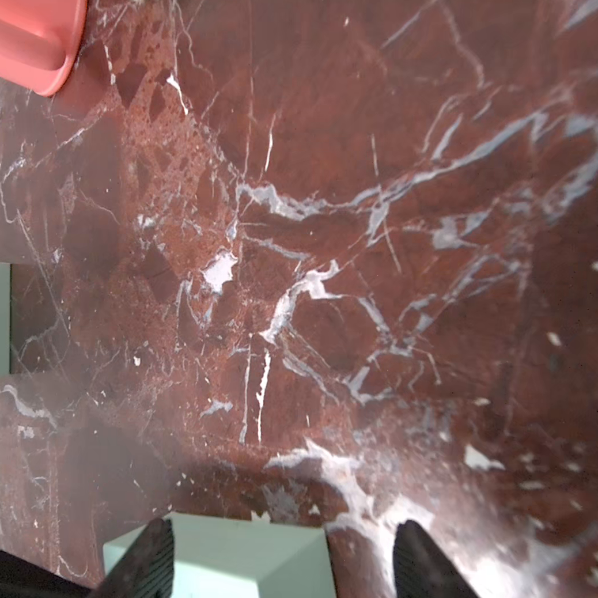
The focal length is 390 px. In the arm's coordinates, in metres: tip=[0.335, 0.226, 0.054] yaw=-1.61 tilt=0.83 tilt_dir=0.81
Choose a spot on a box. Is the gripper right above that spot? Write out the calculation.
Box: at (248, 576)
Where the gripper would land: (367, 482)
Gap right in the picture ~ -0.020 m
Gap up in the picture ~ -0.021 m
Picture right, in the arm's axes = (cos(yaw), sin(yaw)) = (cos(-1.61), sin(-1.61)) = (-0.039, -0.999)
Picture up, in the arm's axes = (-sin(yaw), cos(yaw)) = (0.999, -0.039)
Move = gap right * picture right + gap up * picture up = -0.020 * (-0.039, -0.999) + (-0.021) * (0.999, -0.039) = (-0.020, 0.021) m
Target = tip + move = (0.335, 0.226) + (-0.020, 0.021) = (0.315, 0.247) m
Length of the move = sqrt((-0.020)**2 + 0.021**2) = 0.029 m
Lined up (within 0.02 m)? 0.029 >= 0.02, so no
